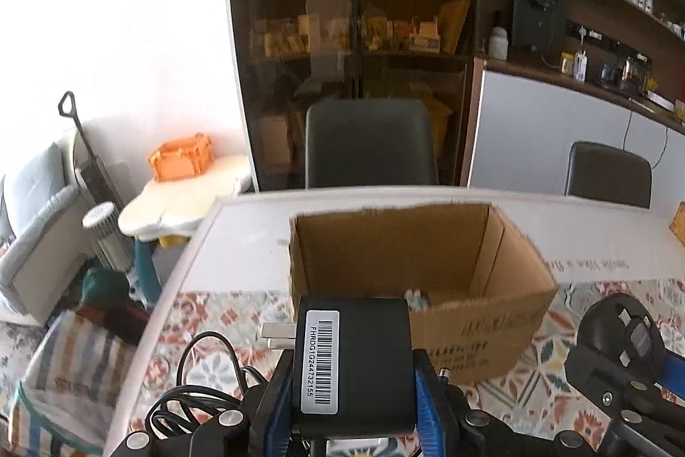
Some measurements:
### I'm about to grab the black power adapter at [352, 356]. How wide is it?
4.0 centimeters

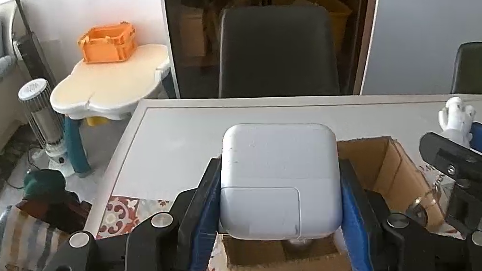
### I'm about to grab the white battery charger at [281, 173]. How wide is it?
4.3 centimeters

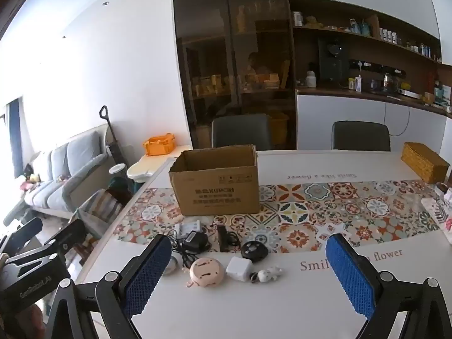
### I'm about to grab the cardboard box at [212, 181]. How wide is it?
22.5 centimeters

